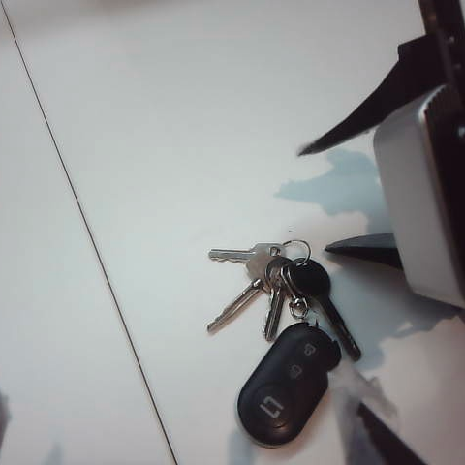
- does the gripper need to shift left to line up with the black fob
= nope
- How far is the black fob beyond where the jaws currently end, along the gripper axis? (Unit: millimetres) Number only.
= 92
